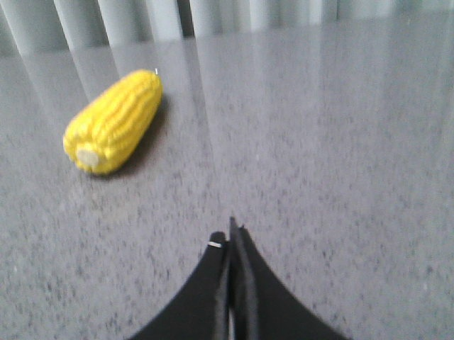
[request] Jaw opening for the corn located at 113,122?
[reply] 56 millimeters
